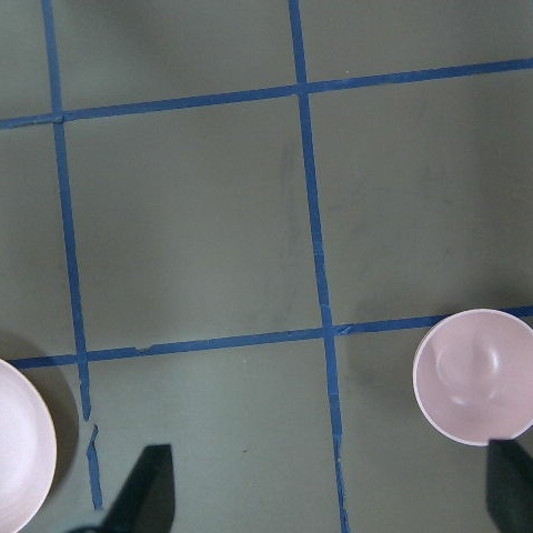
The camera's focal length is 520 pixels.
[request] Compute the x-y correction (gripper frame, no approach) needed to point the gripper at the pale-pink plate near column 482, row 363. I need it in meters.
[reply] 0.171 m right and 0.068 m down
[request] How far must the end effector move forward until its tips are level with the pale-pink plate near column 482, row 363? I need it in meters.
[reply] 0.331 m
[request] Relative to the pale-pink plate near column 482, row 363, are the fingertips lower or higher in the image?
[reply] lower
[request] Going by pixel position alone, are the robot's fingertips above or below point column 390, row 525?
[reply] above
